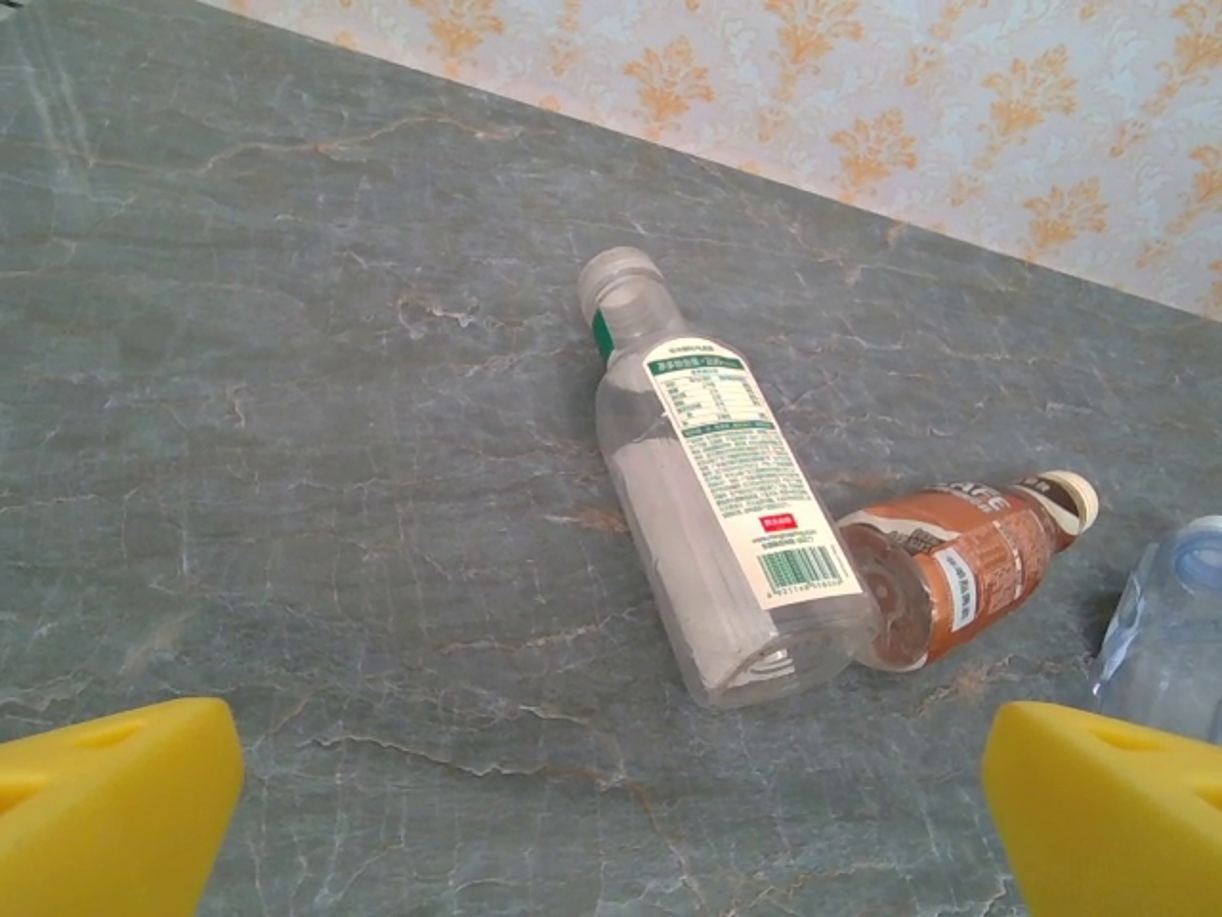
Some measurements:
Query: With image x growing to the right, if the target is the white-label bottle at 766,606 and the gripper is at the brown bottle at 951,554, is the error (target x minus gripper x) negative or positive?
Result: negative
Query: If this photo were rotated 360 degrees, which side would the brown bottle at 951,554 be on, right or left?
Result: right
